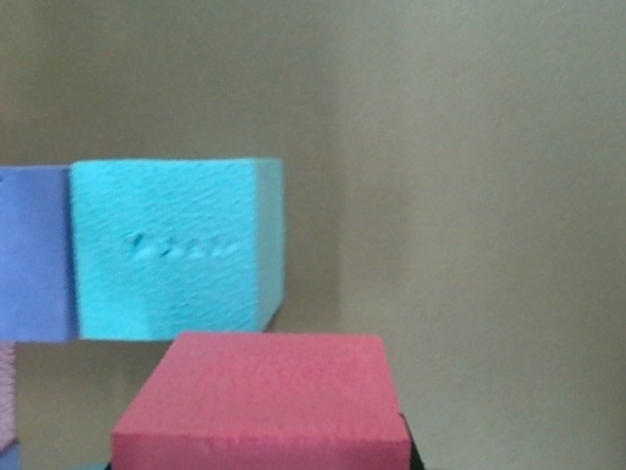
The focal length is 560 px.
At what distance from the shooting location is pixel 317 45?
22.2cm

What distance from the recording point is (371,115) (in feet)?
0.73

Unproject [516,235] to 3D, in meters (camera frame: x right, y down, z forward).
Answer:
(0.082, 0.000, 0.224)

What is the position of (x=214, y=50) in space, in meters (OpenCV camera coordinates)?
(-0.040, -0.074, 0.225)

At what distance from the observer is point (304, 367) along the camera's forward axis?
5.49 inches

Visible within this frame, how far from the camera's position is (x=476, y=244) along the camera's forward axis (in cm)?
22.6

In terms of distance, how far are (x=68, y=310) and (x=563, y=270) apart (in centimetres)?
18.8

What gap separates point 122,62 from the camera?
0.748 feet

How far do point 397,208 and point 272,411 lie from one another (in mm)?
128

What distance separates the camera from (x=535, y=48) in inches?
8.48

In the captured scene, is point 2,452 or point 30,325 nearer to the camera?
point 30,325

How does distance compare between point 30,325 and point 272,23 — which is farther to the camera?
point 272,23

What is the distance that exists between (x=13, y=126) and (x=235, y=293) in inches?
5.32

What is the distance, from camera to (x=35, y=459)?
25.2 centimetres

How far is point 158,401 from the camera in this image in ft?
0.39

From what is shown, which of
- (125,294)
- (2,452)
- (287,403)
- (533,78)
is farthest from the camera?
(2,452)

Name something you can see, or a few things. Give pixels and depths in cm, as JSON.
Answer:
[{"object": "red block", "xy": [257, 454], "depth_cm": 10.7}]

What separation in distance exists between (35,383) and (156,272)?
0.389 ft
